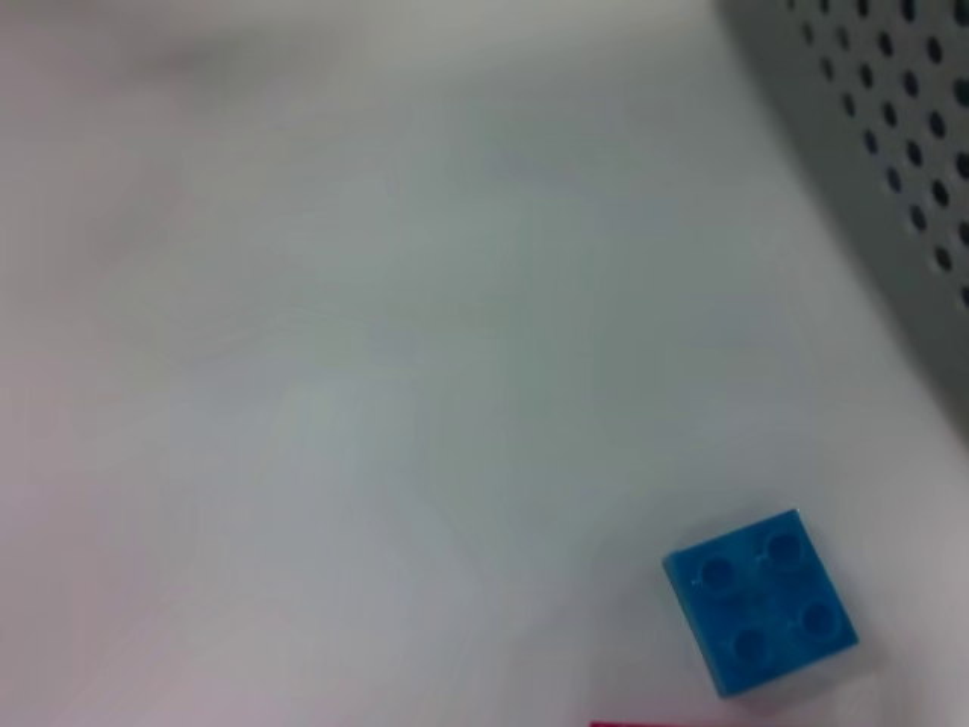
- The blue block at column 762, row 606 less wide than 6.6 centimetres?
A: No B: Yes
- B
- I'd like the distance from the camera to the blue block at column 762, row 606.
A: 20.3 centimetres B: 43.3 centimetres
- A
